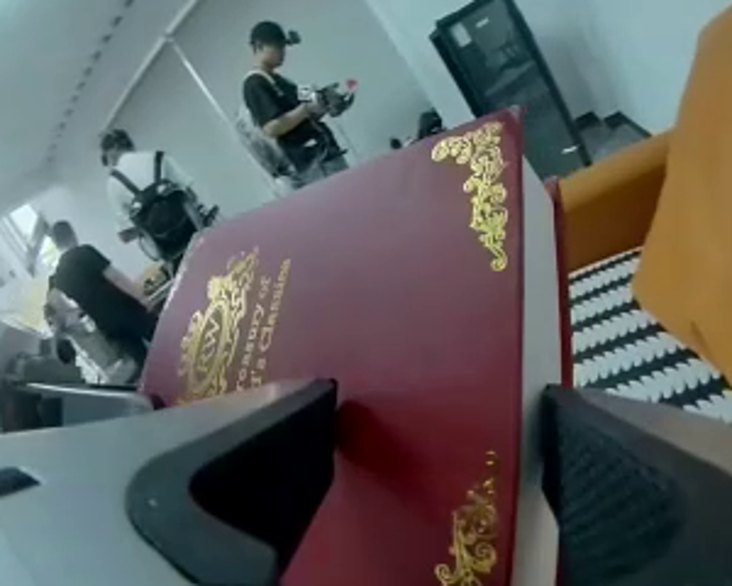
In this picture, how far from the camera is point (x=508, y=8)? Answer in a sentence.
I'd say 1.18 m.

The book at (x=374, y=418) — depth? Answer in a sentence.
It's about 0.11 m away.

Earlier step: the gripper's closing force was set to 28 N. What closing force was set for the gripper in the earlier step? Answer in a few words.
28 N

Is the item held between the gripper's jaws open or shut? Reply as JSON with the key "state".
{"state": "shut"}

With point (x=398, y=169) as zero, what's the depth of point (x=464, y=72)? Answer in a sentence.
Point (x=464, y=72) is 1.35 m farther back.

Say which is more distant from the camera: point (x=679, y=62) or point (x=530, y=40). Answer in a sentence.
Point (x=530, y=40) is further away.

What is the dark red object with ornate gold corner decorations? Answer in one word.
Book

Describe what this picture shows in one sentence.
A gripper holds a dark red hardcover book with gold decorations in a bright room, with several people standing in the background.

